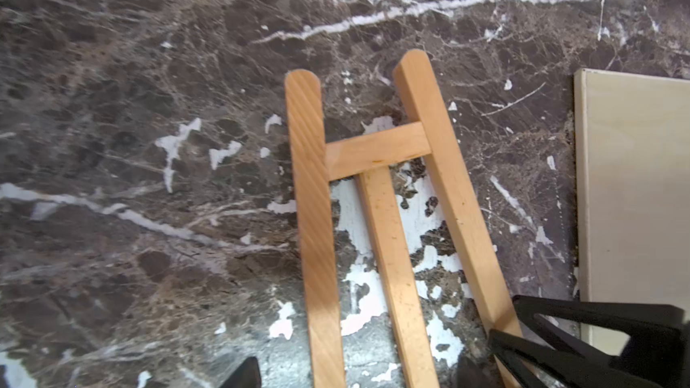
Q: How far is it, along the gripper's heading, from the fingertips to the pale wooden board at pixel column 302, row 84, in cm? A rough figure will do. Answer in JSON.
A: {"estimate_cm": 10}
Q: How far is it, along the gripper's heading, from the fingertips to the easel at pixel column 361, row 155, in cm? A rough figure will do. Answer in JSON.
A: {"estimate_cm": 9}
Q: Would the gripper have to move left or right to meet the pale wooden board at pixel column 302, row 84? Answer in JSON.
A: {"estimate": "left"}
